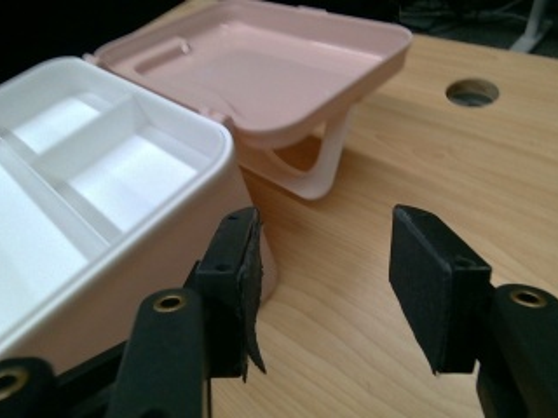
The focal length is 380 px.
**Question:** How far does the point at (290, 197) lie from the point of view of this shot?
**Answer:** 33 centimeters

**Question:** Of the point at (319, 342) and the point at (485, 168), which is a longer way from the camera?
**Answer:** the point at (485, 168)

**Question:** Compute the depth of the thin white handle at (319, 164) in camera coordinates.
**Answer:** 27 centimeters

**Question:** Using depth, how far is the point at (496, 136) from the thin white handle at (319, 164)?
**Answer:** 18 centimeters

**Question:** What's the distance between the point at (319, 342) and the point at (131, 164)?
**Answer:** 16 centimeters

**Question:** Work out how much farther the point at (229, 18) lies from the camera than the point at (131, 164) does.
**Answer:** 14 centimeters

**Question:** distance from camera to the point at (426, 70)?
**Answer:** 41 centimeters

